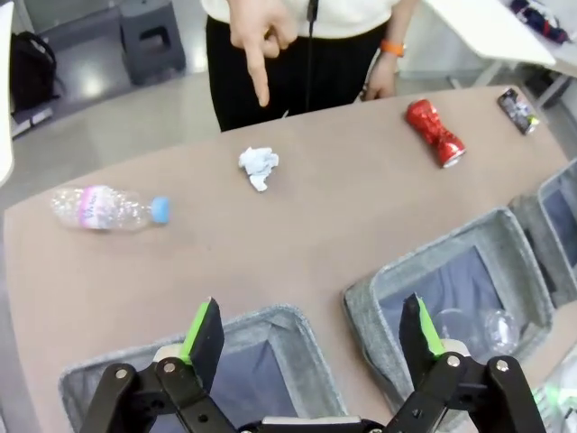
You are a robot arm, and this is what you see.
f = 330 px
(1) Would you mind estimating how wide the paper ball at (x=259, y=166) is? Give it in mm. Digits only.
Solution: 47
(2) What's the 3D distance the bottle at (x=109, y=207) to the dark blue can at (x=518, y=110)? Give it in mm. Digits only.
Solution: 841
